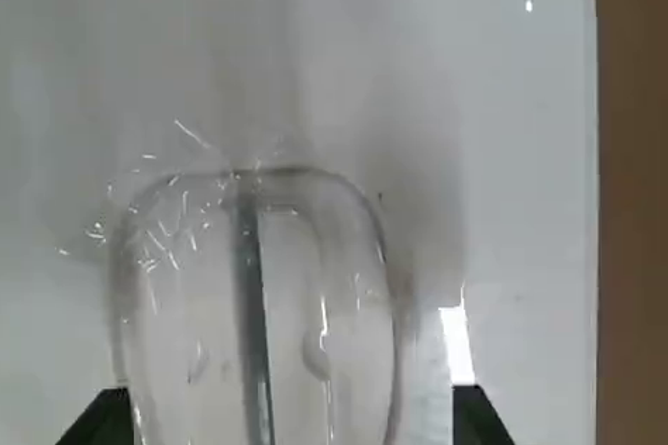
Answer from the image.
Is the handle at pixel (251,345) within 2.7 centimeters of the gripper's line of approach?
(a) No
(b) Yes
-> (b)
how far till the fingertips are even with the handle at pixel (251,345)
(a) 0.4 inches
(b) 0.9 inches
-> (b)
